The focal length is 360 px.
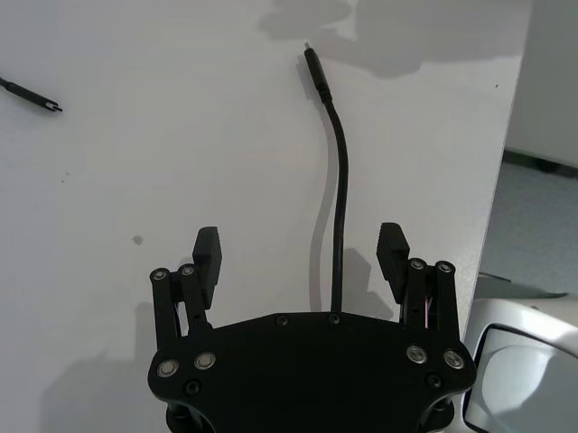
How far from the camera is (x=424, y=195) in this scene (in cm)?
21.8

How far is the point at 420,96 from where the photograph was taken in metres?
0.239

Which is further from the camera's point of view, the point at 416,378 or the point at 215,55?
the point at 215,55

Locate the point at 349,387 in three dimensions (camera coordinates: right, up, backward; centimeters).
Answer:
(1.6, -4.4, -9.2)

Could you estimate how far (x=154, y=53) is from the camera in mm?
267

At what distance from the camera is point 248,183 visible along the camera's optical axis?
0.229 meters

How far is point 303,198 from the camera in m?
0.223

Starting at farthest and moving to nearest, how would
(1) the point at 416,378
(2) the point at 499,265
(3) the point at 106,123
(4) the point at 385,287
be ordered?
1. (2) the point at 499,265
2. (3) the point at 106,123
3. (4) the point at 385,287
4. (1) the point at 416,378

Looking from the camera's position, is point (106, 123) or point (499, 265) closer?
point (106, 123)

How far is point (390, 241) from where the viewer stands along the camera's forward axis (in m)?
0.160

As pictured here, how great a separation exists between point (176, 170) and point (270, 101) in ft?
0.261

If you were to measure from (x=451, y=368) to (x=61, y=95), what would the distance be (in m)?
0.303

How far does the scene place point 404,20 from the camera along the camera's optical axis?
0.860ft

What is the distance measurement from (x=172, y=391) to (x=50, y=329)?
0.160m

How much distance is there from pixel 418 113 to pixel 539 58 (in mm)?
658

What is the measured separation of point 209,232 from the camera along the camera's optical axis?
166mm

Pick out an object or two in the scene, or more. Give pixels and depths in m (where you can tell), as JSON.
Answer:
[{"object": "cable", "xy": [339, 225]}, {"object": "silver-tipped plug", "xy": [312, 65], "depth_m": 0.244}]

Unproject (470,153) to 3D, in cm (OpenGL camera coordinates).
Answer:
(11.5, 4.1, -22.3)
